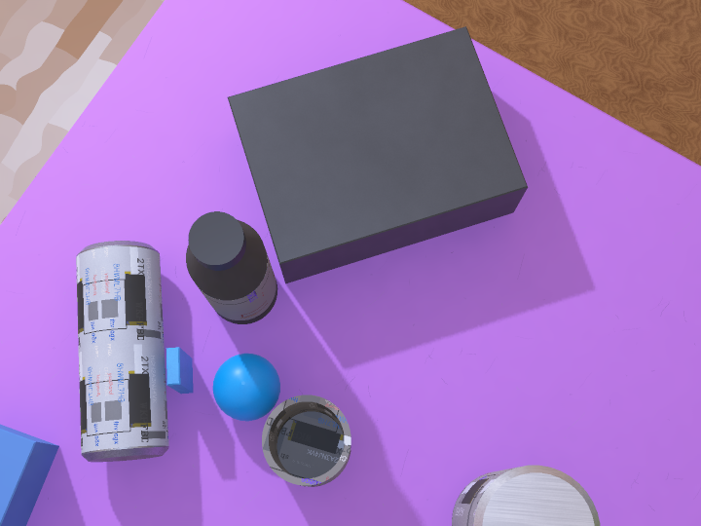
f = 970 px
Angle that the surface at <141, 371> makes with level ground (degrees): 38 deg
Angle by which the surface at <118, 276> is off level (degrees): 12 deg
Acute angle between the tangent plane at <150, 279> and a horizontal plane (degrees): 60 deg
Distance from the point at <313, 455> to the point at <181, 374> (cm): 10 centimetres
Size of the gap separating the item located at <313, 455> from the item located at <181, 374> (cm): 6 centimetres
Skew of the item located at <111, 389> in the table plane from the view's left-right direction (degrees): 85 deg
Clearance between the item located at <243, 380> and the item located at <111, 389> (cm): 3 centimetres
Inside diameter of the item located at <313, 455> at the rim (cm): 4 centimetres
